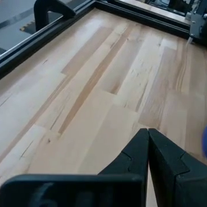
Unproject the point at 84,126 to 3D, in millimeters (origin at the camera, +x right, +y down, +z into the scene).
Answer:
(-28, 35, 288)

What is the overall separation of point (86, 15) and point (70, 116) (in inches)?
14.50

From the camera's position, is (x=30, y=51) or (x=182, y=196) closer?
(x=182, y=196)

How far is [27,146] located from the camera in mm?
258

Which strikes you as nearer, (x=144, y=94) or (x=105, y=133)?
(x=105, y=133)

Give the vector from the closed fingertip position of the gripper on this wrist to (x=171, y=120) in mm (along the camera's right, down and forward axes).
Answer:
(92, 9, 208)

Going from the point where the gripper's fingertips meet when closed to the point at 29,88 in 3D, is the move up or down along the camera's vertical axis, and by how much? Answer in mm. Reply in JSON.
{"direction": "up", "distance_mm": 45}

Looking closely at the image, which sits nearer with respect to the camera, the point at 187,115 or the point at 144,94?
the point at 187,115

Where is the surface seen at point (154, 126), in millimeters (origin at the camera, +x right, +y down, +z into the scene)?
(86, 39, 301)

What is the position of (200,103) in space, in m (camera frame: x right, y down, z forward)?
(0.195, 0.000, 0.352)

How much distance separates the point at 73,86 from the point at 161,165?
28.5 cm

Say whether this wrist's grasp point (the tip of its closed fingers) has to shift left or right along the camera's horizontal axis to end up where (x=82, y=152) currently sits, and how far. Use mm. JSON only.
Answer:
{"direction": "left", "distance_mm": 54}

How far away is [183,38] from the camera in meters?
0.540

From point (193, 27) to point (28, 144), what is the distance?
553 millimetres

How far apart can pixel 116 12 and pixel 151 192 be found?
0.526 m

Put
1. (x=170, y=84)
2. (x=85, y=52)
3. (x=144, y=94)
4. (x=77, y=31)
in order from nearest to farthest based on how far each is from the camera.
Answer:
(x=144, y=94) → (x=170, y=84) → (x=85, y=52) → (x=77, y=31)

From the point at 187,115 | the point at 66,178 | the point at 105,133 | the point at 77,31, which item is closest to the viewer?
the point at 66,178

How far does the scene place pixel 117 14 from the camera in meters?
0.577

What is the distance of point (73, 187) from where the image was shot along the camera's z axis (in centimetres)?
3.6

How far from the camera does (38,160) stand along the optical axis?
9.74 inches

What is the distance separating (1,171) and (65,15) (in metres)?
0.386

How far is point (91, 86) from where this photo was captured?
0.348 meters

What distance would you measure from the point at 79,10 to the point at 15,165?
0.431 metres

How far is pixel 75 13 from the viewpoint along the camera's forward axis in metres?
0.480

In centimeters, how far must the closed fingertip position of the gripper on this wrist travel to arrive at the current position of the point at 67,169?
16.6

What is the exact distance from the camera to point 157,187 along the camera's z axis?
7.8cm

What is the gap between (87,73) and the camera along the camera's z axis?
373 mm
